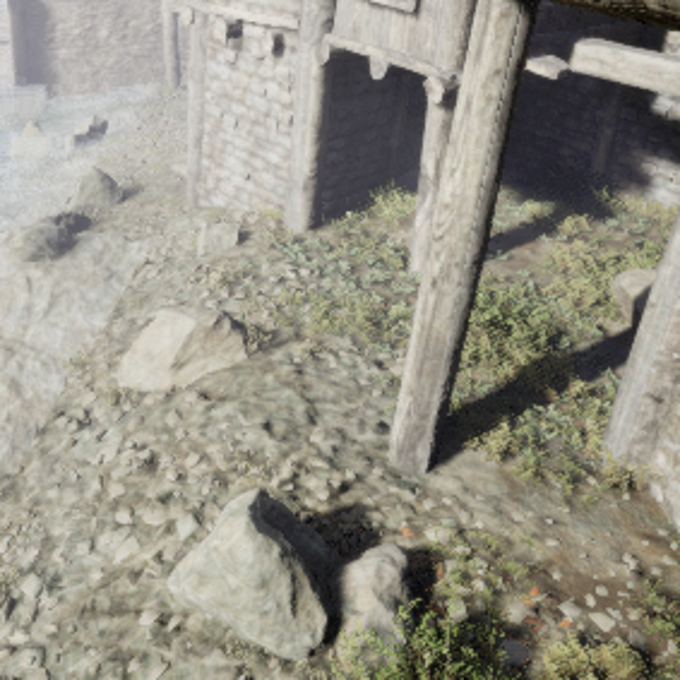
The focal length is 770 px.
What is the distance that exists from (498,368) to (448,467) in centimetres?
187

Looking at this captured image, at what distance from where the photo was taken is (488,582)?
6202 mm

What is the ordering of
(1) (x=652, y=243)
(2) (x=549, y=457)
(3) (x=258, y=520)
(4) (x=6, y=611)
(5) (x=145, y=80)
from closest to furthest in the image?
(3) (x=258, y=520), (4) (x=6, y=611), (2) (x=549, y=457), (1) (x=652, y=243), (5) (x=145, y=80)

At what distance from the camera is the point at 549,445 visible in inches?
305

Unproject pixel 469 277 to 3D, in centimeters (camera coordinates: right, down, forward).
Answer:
(103, -54, 627)

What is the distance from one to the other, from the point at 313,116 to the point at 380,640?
765cm

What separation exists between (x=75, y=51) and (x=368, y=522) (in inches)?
919

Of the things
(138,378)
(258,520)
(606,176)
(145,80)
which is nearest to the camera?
(258,520)

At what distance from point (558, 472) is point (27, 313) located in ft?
23.4

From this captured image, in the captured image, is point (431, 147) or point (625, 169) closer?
point (431, 147)

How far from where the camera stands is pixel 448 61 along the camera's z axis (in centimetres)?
914

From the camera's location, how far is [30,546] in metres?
7.17

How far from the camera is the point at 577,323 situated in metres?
9.77

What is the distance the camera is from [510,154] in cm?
1448

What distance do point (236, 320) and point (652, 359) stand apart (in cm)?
442

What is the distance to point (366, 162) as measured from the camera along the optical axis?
40.0 ft

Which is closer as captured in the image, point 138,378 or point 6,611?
point 6,611

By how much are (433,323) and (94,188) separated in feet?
33.4

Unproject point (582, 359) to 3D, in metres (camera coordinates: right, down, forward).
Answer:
(2.70, 0.14, 9.02)

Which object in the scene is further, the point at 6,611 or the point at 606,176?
the point at 606,176

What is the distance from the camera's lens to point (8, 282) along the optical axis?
1104 cm

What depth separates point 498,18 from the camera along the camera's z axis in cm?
509

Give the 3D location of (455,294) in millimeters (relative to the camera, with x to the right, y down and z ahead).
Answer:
(917, -412, 6331)
